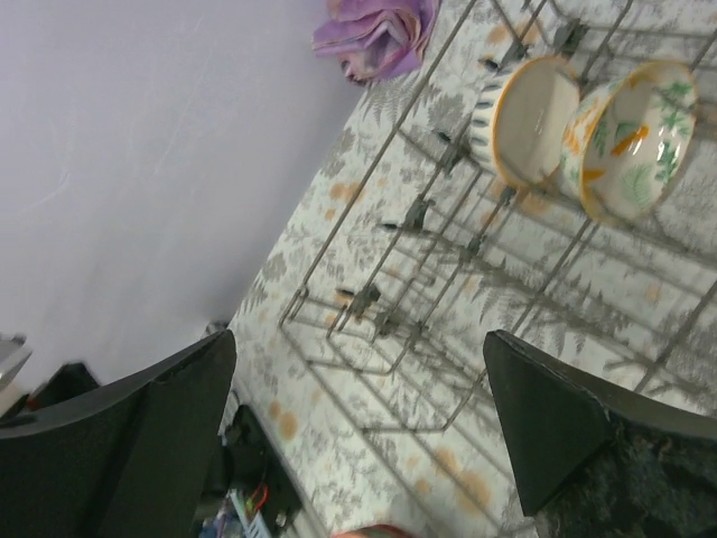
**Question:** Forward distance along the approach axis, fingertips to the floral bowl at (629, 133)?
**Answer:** Close to 0.250 metres.

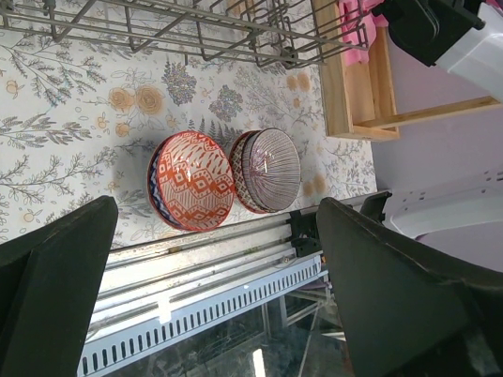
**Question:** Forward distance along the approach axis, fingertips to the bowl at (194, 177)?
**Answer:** Close to 0.203 metres.

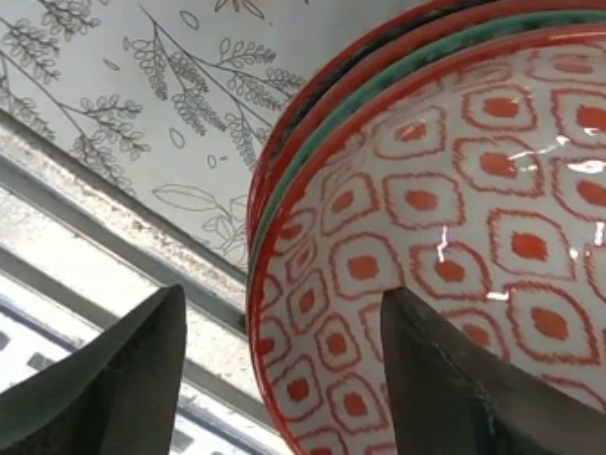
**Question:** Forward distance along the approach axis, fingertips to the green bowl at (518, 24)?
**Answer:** Close to 0.019 metres.

